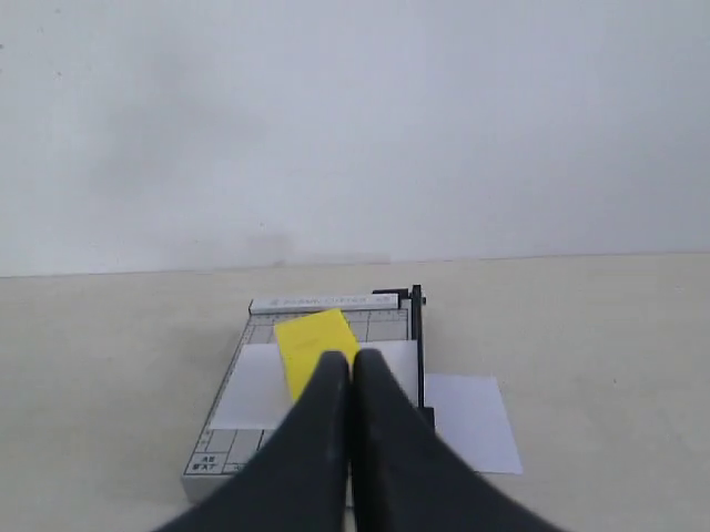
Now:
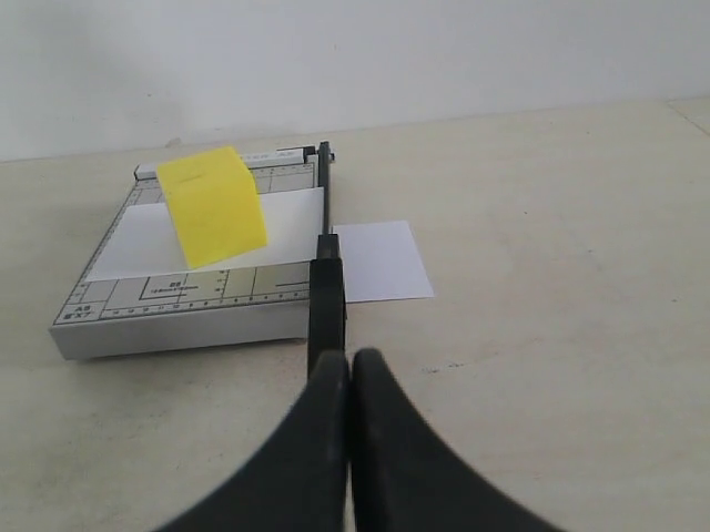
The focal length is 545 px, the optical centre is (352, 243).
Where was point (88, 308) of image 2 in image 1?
[212, 459]
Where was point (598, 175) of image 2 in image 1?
[689, 340]
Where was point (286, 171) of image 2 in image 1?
[382, 316]
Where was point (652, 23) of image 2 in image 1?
out of view
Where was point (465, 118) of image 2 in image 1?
[552, 255]
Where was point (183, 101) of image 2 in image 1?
[290, 230]
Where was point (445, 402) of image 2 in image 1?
out of view
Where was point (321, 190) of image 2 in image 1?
[415, 343]
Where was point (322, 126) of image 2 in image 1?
[412, 257]
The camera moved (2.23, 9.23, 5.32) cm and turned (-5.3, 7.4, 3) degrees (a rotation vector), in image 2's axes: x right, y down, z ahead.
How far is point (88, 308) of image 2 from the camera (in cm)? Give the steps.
Same point in image 1: (212, 459)
Lens distortion: small
Corrected for the turn = (212, 459) rotated by (5.3, -7.4, -3) degrees = (151, 419)
Disparity in y = 419 − 308 = 111 px
Pixels from centre = 419 − 243 = 176 px
Depth = (focal length × move down − pixels from centre × move ahead) ÷ disparity = (545 × 9.23 − 176 × 5.32) ÷ 111 = (5030.35 − 936.32) ÷ 111 = 4094.03 ÷ 111 = 36.9 cm
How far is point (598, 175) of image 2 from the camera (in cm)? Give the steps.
Same point in image 1: (689, 340)
Lens distortion: small
Corrected for the turn = (689, 340) rotated by (5.3, -7.4, -3) degrees = (599, 269)
Disparity in y = 269 − 175 = 94 px
Pixels from centre = 269 − 243 = 26 px
Depth = (focal length × move down − pixels from centre × move ahead) ÷ disparity = (545 × 9.23 − 26 × 5.32) ÷ 94 = (5030.35 − 138.32) ÷ 94 = 4892.03 ÷ 94 = 52.0 cm
